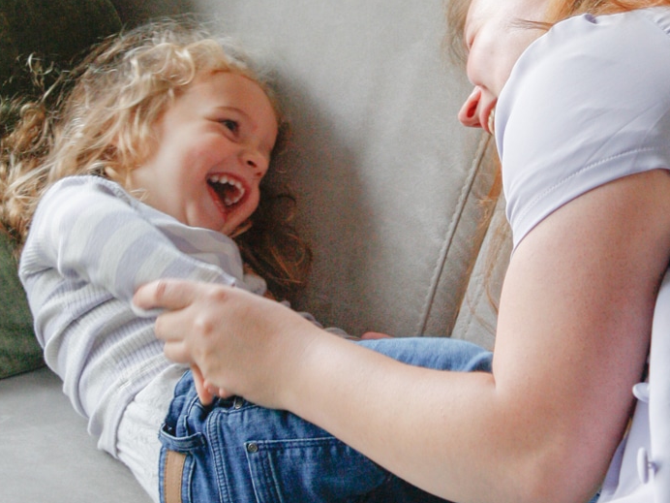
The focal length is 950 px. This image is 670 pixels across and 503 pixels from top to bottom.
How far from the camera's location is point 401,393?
0.78 m

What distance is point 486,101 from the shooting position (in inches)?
40.4

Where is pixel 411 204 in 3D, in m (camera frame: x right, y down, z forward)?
(0.10, -0.06, 1.26)

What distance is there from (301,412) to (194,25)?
2.82ft

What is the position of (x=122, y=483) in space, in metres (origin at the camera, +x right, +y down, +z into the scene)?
(-0.24, 0.26, 1.12)

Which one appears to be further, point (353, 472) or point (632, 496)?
point (353, 472)

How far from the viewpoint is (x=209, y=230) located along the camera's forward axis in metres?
1.34

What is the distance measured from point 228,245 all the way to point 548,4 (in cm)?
61

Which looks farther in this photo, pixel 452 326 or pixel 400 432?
pixel 452 326

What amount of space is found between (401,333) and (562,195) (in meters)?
0.60

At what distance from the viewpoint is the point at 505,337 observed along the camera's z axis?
2.34ft

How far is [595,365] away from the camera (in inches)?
26.8

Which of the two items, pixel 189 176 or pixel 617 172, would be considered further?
pixel 189 176

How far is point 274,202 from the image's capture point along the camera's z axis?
1.41m

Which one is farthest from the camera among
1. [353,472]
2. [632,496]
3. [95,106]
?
[95,106]

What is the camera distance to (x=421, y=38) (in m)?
1.29

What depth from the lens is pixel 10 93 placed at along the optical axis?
1.48m

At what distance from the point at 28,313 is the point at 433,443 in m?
0.80

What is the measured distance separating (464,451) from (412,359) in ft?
1.06

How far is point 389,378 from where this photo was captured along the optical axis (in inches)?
31.5

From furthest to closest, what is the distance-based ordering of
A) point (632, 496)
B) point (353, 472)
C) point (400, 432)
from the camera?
1. point (353, 472)
2. point (400, 432)
3. point (632, 496)

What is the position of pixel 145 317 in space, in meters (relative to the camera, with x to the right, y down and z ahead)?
(-0.24, 0.08, 1.21)

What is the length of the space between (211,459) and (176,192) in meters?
0.46
